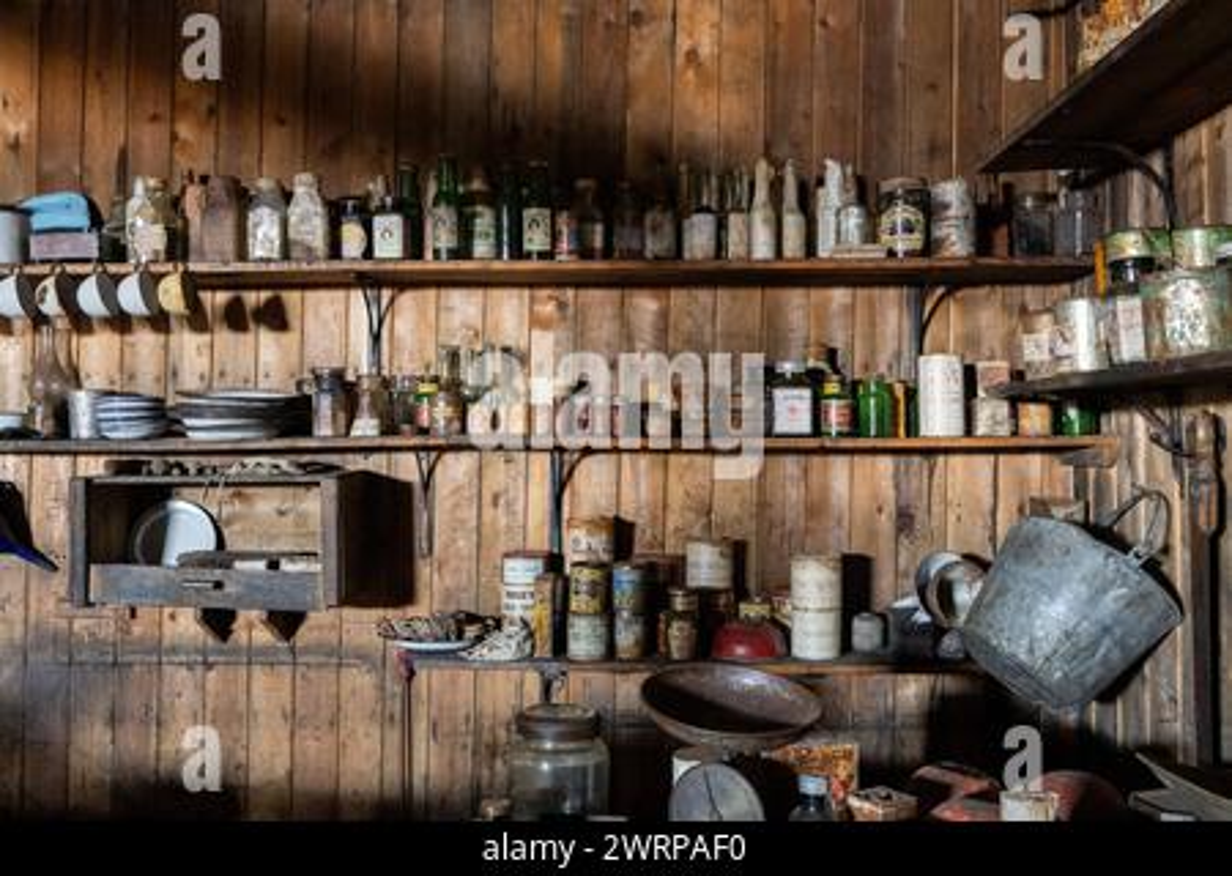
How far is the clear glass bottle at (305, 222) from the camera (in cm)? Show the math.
Endpoints: (308, 171), (308, 262)
Actual span ≈ 18.4 cm
Span in pixels = 262 - 171 = 91 px
Focal length ≈ 1050 px
Depth = focal length · actual span / span in pixels = 1050 · 18.4 / 91 = 212.3 cm
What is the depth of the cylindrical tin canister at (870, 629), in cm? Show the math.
Endpoints: (868, 611), (868, 654)
Actual span ≈ 8.6 cm
Span in pixels = 654 - 611 = 43 px
Depth = focal length · actual span / span in pixels = 1050 · 8.6 / 43 = 210.0 cm
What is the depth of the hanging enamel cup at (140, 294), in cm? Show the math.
Endpoints: (137, 269), (137, 318)
Actual span ≈ 9.9 cm
Span in pixels = 318 - 269 = 49 px
Depth = focal length · actual span / span in pixels = 1050 · 9.9 / 49 = 212.1 cm
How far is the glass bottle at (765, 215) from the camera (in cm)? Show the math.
Endpoints: (763, 156), (762, 261)
Actual span ≈ 20.9 cm
Span in pixels = √((763 - 762)² + (261 - 156)²) = 105 px
Depth = focal length · actual span / span in pixels = 1050 · 20.9 / 105 = 209.0 cm
